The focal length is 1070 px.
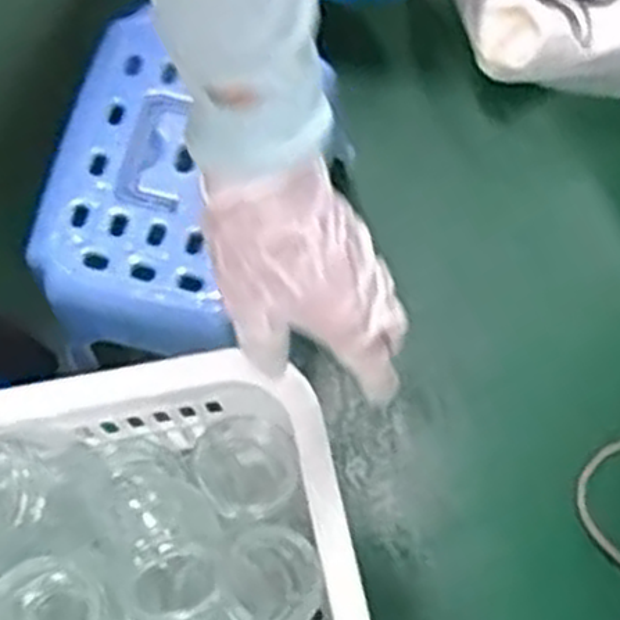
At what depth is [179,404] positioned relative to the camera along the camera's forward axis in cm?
63.2

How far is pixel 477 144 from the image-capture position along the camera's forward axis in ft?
3.327

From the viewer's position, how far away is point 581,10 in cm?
103.0

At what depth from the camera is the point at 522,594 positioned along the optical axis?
861mm

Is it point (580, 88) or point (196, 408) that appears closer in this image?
point (196, 408)

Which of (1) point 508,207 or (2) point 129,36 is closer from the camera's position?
(2) point 129,36

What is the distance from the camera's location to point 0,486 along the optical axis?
0.631m

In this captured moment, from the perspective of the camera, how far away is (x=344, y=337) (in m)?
0.470

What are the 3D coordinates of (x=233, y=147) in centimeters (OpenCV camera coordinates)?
(-2.8, -6.0, 40.8)

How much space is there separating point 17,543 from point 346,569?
8.21 inches

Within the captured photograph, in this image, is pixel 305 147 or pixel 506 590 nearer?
pixel 305 147

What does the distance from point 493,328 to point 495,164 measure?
162 mm

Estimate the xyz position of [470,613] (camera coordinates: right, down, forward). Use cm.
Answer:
(13.2, 24.8, 85.2)

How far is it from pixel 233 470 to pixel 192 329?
123mm

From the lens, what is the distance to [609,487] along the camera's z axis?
0.887 m

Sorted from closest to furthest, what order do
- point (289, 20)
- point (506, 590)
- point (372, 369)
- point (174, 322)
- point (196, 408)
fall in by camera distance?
point (289, 20)
point (372, 369)
point (196, 408)
point (174, 322)
point (506, 590)

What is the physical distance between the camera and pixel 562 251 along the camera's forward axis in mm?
969

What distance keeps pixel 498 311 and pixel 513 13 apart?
0.267m

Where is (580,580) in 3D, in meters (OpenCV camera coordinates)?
(0.225, 0.224, 0.864)

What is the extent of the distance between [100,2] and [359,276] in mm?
691

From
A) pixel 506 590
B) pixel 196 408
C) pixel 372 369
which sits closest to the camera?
pixel 372 369

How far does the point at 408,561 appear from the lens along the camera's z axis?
0.867 metres

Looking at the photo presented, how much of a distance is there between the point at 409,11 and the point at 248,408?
528 mm
